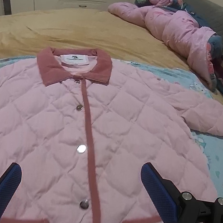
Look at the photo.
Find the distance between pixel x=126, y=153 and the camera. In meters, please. Its depth is about 0.263 meters.
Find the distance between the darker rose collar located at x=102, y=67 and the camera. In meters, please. Its depth is about 0.427 meters.
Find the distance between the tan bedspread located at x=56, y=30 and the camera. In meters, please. Its depth is about 0.701 meters.
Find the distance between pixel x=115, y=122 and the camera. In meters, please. Its depth is about 0.315 meters.
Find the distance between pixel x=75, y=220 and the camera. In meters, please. Its depth is about 0.162 meters.
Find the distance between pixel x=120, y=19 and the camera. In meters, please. Its depth is about 1.230 meters.
